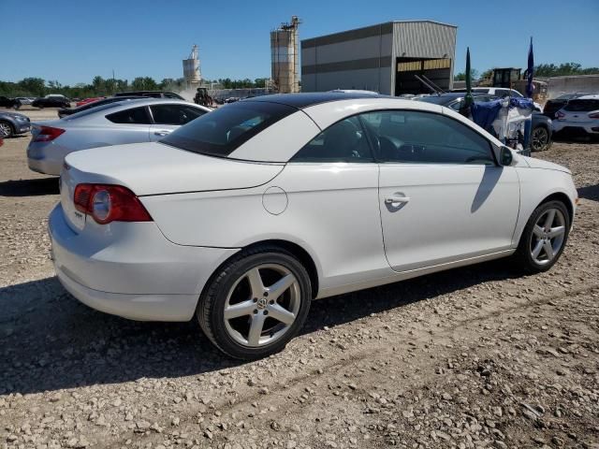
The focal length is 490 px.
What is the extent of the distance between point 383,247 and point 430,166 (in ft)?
2.36

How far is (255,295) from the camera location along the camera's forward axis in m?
2.88

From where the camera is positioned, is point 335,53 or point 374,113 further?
point 335,53

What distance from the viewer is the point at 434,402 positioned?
2.65 meters

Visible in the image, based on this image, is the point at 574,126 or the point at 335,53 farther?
the point at 335,53

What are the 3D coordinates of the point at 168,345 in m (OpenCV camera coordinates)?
(-0.85, 0.78, 3.16)

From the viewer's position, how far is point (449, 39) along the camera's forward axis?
1863 inches

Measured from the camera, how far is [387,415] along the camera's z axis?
2.54 meters

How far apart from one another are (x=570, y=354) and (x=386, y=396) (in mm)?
1323

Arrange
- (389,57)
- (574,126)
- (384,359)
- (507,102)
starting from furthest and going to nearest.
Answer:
(389,57) > (574,126) > (507,102) > (384,359)

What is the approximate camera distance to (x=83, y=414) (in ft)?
8.21

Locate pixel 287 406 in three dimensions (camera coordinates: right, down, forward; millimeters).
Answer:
(-62, 970, 2611)

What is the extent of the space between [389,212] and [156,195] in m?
1.53

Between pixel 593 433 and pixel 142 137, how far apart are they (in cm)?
675

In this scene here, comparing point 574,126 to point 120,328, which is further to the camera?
point 574,126

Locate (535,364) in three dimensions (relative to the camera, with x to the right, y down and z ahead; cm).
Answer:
(145, 86, 300)

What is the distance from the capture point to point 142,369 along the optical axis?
9.58 feet

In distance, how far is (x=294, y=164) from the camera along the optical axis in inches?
116

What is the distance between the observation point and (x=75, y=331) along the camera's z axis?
3.28 m

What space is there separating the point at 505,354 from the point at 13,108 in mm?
55478

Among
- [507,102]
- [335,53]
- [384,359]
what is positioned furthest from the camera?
[335,53]

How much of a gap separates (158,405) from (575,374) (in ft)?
7.89

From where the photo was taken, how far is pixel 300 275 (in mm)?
2979
